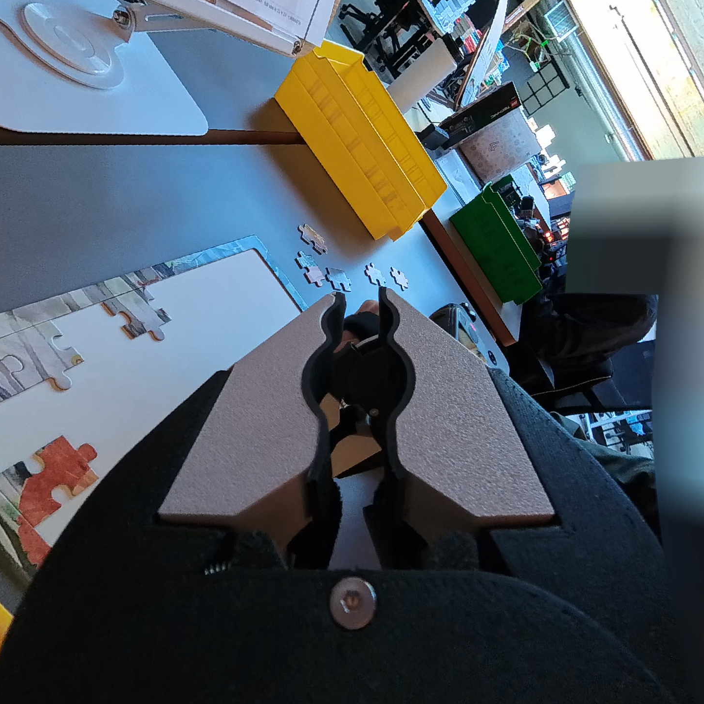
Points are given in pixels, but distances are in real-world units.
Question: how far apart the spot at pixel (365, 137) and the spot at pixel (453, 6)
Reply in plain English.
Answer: Looks like 5462 mm.

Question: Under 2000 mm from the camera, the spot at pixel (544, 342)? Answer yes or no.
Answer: yes

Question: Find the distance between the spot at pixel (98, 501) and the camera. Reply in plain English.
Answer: Somewhere near 70 mm.

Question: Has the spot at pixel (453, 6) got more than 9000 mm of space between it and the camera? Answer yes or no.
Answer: no

